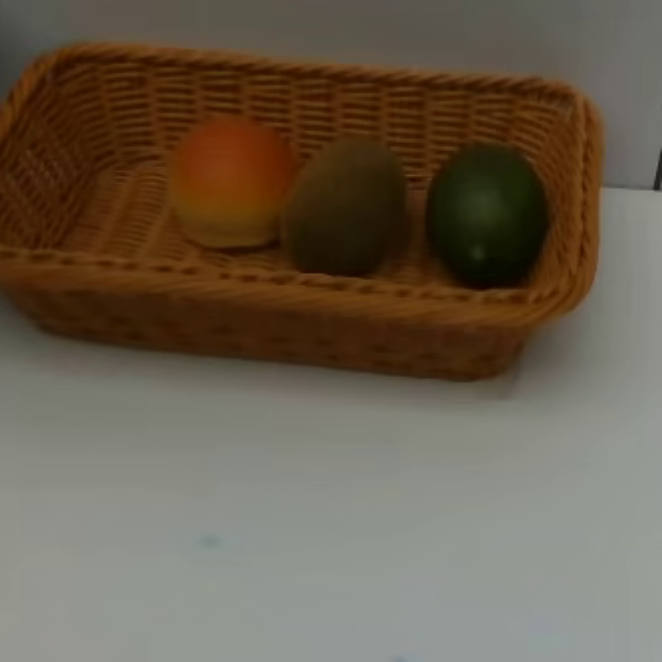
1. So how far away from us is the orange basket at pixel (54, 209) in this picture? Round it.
63 centimetres.
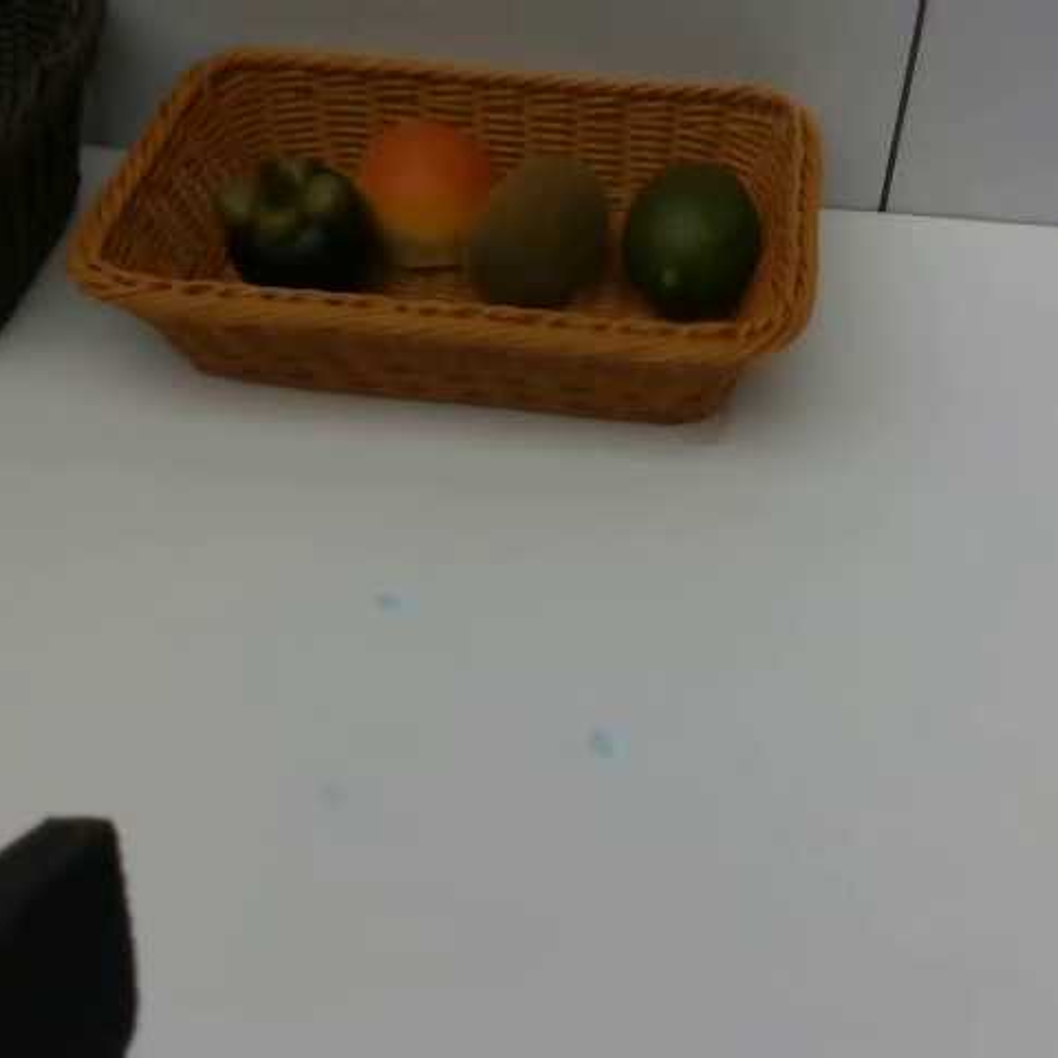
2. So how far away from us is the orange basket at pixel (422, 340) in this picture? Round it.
52 centimetres.
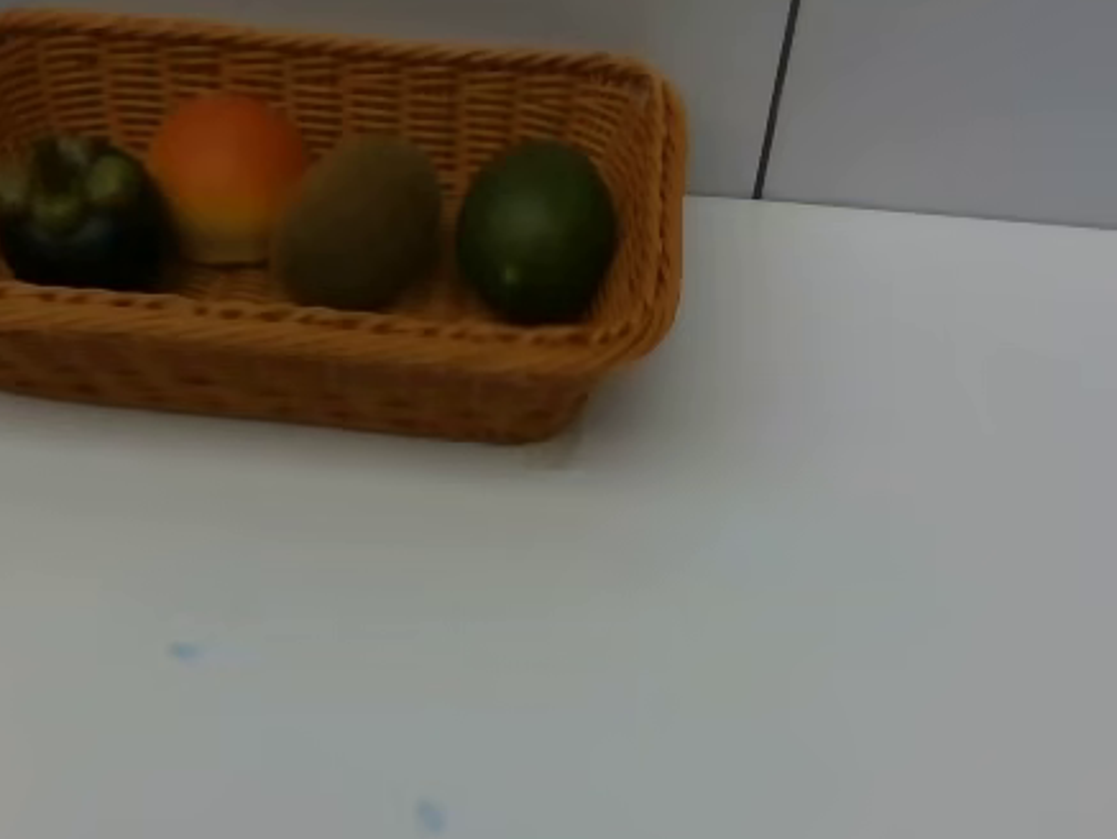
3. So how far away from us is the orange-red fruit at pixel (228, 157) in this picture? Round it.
61 centimetres.
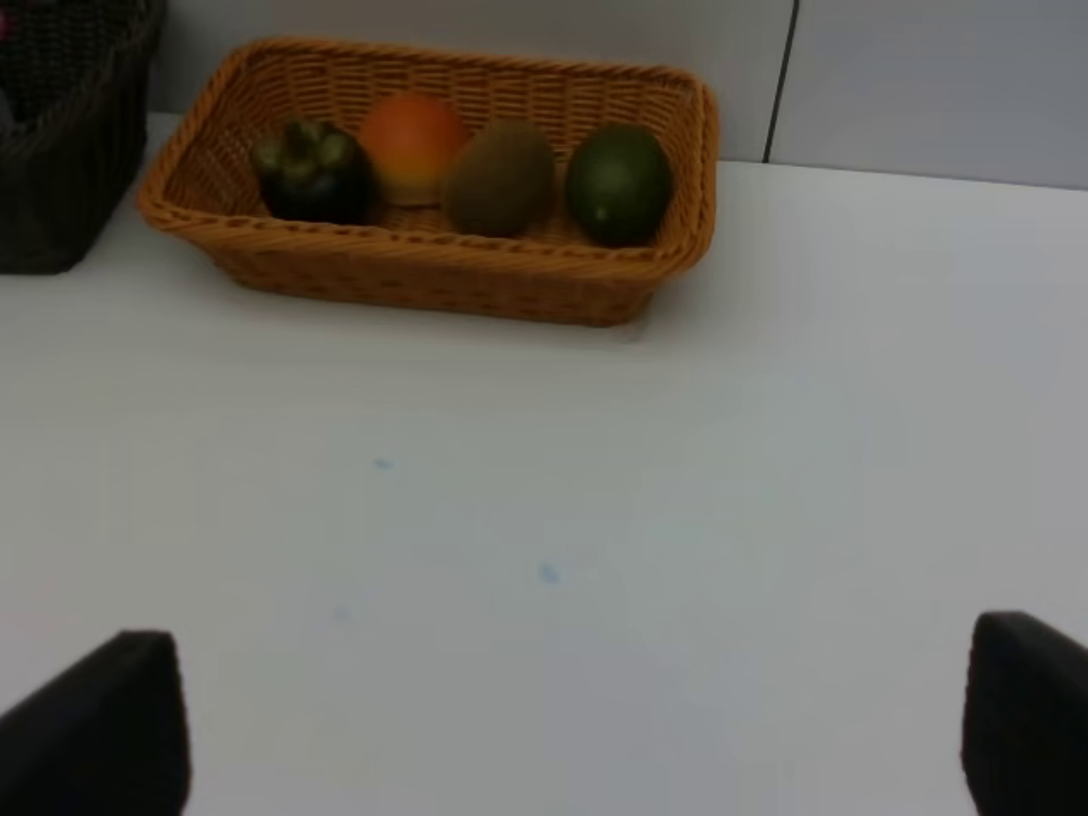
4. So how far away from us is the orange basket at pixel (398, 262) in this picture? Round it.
52 centimetres.
